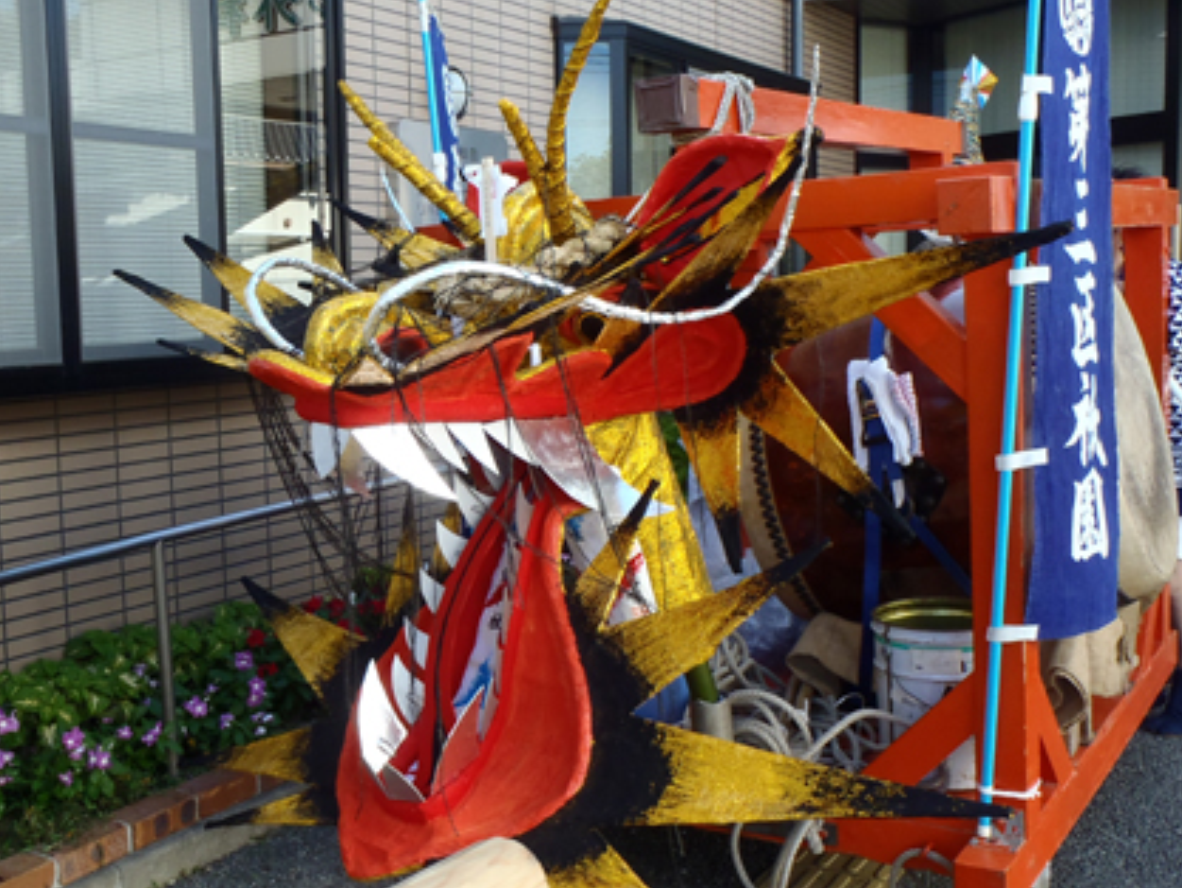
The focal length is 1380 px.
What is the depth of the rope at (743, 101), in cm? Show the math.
Edges: (717, 72), (717, 132)
Physical size: about 13.6 cm
Size in pixels = 132 - 72 = 60 px
Depth = focal length * physical size / size in pixels = 1380 * 13.6 / 60 = 312.8 cm
